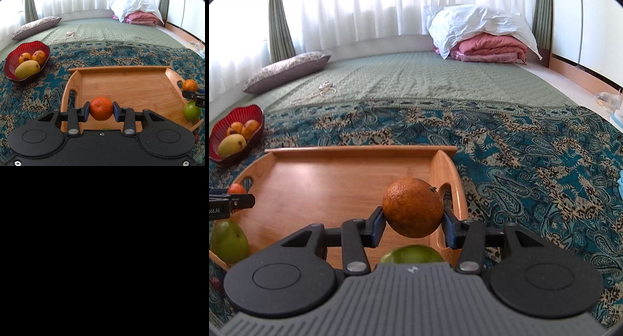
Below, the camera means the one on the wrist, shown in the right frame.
At what distance from the camera does the duller brown-orange fruit @ x=413, y=207 appear in centimeters?
Answer: 12.1 centimetres
Judging from the image, how far is the duller brown-orange fruit @ x=413, y=207 from point x=355, y=205 in centimeters?
Answer: 14.1 centimetres
Of point x=479, y=31 and point x=492, y=177, is the latter farther from the camera? (Y/N)
Answer: N
